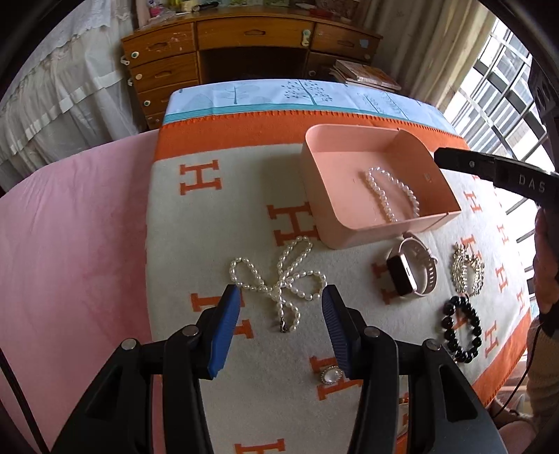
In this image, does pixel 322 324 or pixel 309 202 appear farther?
pixel 309 202

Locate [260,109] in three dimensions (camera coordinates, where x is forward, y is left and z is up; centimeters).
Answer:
(28.0, 2.6, 19.0)

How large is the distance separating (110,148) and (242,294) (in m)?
0.512

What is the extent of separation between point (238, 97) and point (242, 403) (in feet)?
1.306

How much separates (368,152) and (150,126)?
116.2 centimetres

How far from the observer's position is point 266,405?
142 mm

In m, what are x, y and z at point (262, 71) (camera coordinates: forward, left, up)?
(1.000, 0.093, 0.983)

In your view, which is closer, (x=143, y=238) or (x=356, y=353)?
(x=356, y=353)

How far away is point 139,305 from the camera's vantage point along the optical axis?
27.8 cm

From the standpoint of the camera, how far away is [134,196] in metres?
0.341

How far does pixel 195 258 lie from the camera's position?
0.186 meters

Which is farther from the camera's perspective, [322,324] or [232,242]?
[232,242]

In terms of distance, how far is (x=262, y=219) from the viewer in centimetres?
20.8

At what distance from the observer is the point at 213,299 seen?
17.5cm

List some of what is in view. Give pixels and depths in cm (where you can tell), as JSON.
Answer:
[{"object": "black bead bracelet", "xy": [460, 328]}, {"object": "gold crystal brooch", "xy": [466, 268]}, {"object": "pink-strapped watch", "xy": [412, 268]}, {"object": "long pearl necklace", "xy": [282, 281]}, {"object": "pearl ring", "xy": [330, 375]}, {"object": "pink tray", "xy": [321, 195], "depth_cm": 18.2}]

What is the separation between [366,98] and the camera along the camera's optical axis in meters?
0.339

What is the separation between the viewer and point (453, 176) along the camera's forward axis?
0.282 metres

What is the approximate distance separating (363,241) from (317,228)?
0.047 m
